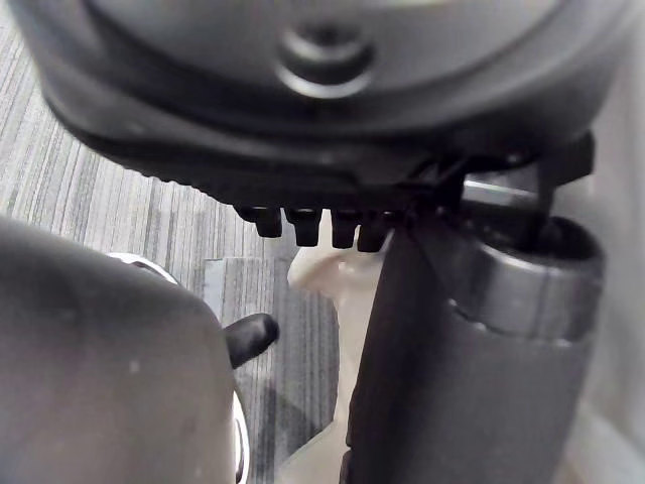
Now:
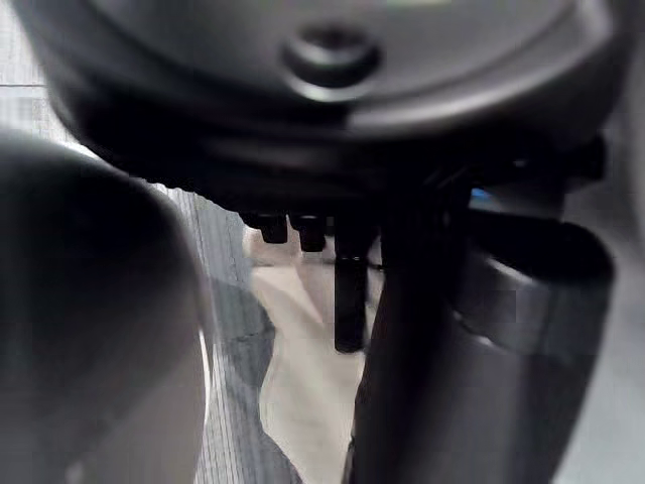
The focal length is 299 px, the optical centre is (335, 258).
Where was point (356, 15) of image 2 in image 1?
moved
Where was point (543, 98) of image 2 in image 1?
moved
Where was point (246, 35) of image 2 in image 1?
moved
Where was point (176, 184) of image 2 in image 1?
on the gripper
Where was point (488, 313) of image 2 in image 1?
on the gripper
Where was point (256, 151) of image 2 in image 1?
on the gripper
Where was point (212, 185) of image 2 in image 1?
on the gripper
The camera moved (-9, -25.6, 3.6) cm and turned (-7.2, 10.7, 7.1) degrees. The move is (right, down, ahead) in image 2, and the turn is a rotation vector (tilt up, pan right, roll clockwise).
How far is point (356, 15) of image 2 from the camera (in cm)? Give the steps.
Match in image 1: it moved, so can't triangulate
Estimated depth ≈ 4.3 cm
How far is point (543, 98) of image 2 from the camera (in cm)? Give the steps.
Match in image 1: it moved, so can't triangulate
Estimated depth ≈ 4.6 cm
